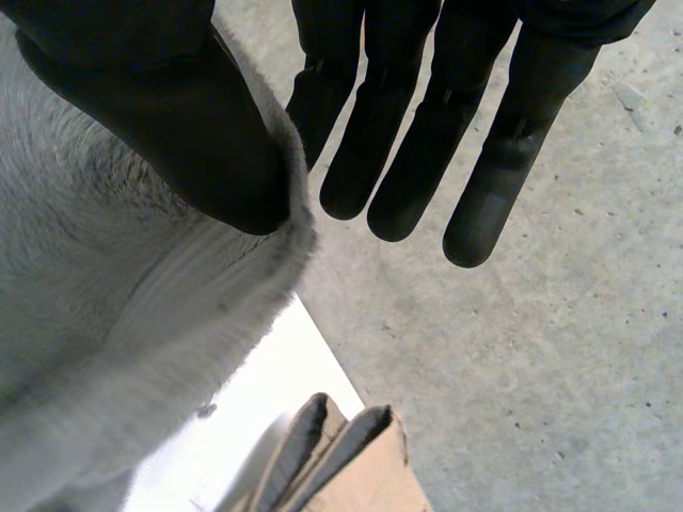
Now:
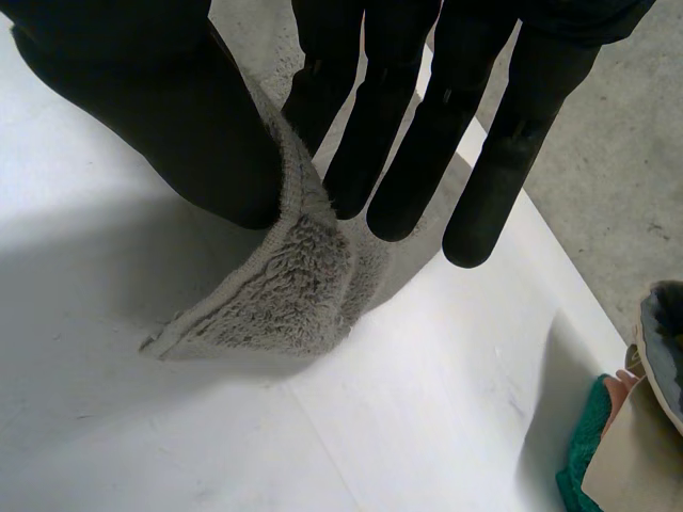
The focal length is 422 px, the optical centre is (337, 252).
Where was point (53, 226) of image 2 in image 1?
out of view
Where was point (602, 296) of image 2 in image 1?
[355, 381]
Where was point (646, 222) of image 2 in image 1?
[380, 324]
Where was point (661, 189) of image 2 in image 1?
[386, 299]
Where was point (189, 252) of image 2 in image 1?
out of view
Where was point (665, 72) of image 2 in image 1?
hidden
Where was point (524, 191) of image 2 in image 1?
[296, 294]
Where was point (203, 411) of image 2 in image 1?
out of view
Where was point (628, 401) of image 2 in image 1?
[246, 498]
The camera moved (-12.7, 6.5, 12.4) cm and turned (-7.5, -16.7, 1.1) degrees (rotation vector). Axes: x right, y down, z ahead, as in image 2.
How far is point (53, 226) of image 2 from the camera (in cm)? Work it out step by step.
Match in image 1: out of view, so can't triangulate
Depth ≈ 13.9 cm
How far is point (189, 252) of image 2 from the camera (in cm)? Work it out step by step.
Match in image 1: out of view, so can't triangulate
Depth ≈ 16.9 cm
